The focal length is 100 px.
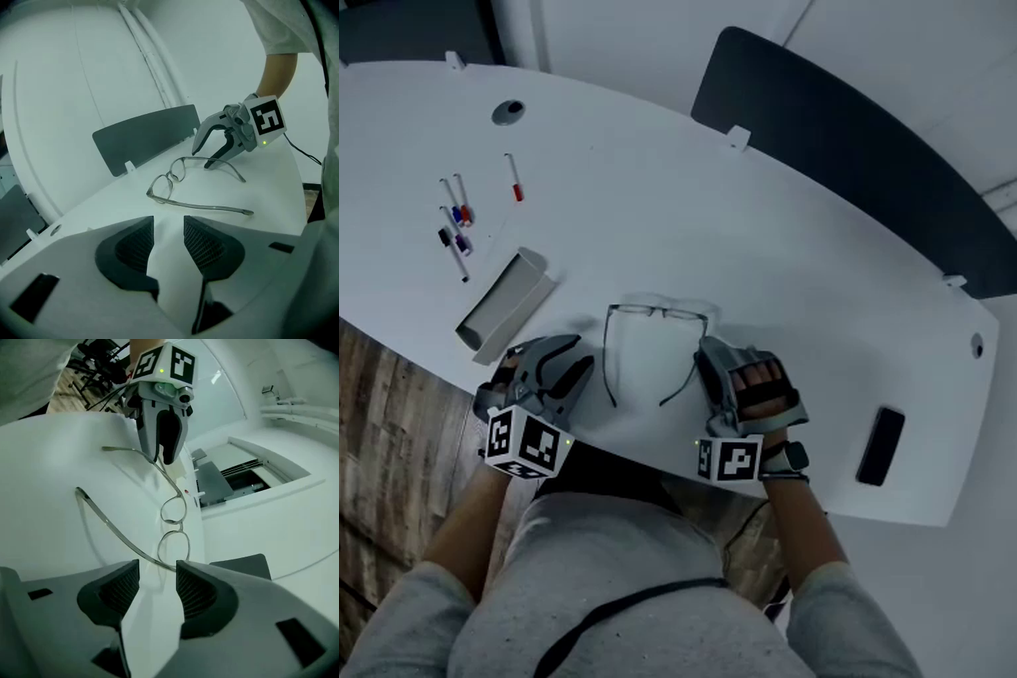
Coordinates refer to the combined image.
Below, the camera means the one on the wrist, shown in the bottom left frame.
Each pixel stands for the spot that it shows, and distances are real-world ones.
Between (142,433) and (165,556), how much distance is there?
0.222 meters

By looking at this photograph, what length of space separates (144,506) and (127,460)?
0.087 metres

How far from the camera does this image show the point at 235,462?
1.483m

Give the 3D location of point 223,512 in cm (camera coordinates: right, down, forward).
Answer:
(39.2, 2.4, 72.8)

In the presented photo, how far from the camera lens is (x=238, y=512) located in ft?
2.207

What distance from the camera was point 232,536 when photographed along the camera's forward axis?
0.582 metres

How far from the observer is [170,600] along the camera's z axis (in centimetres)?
16.4

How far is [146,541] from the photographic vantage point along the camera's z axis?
6.12 inches

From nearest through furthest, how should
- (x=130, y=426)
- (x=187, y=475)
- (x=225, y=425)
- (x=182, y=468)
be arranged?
(x=130, y=426), (x=182, y=468), (x=187, y=475), (x=225, y=425)

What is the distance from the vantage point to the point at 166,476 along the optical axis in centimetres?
30.2

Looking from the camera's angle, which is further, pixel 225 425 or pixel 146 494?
pixel 225 425

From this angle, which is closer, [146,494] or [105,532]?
[105,532]

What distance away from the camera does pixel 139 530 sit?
0.147m

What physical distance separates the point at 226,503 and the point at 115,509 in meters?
0.815

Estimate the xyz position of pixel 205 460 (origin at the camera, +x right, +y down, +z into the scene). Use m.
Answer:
(0.740, -0.976, 2.026)

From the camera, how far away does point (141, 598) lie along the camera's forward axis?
0.112 m

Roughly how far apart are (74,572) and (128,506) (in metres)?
0.102
